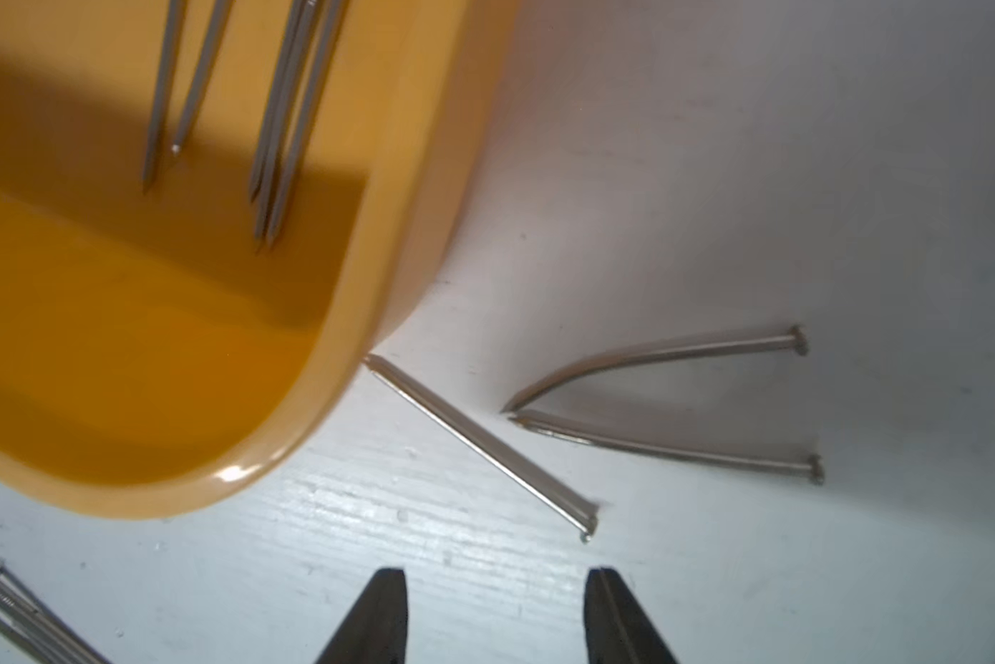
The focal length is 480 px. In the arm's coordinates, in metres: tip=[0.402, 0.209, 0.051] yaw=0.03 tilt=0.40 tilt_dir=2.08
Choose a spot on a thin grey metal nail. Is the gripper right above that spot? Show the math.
Thin grey metal nail: at (555, 494)
Where the gripper would land: (521, 498)
Error right in the image ~ 0.009 m
Error up in the image ~ 0.002 m
Image right, in the arm's axes = (cos(yaw), sin(yaw)) = (cos(0.03), sin(0.03)) = (1.000, 0.030)
Image up, in the arm's axes = (-sin(yaw), cos(yaw)) = (-0.030, 1.000)
Move = error right * image right + error up * image up = 0.009 * (1.000, 0.030) + 0.002 * (-0.030, 1.000) = (0.009, 0.002) m
Goal = tip + move = (0.402, 0.209) + (0.009, 0.002) = (0.411, 0.211) m
Length of the move = sqrt(0.009**2 + 0.002**2) = 0.009 m
Lined up (within 0.02 m)? 0.009 < 0.02, so yes
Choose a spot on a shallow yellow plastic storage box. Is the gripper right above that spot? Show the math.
Shallow yellow plastic storage box: at (69, 321)
Where the gripper would land: (521, 498)
Error right in the image ~ -0.100 m
Error up in the image ~ 0.047 m
Image right, in the arm's axes = (cos(yaw), sin(yaw)) = (cos(0.03), sin(0.03)) = (1.000, 0.030)
Image up, in the arm's axes = (-sin(yaw), cos(yaw)) = (-0.030, 1.000)
Move = error right * image right + error up * image up = -0.100 * (1.000, 0.030) + 0.047 * (-0.030, 1.000) = (-0.101, 0.044) m
Goal = tip + move = (0.402, 0.209) + (-0.101, 0.044) = (0.301, 0.253) m
Length of the move = sqrt((-0.101)**2 + 0.044**2) = 0.110 m
Lined up (within 0.02 m)? 0.110 >= 0.02, so no
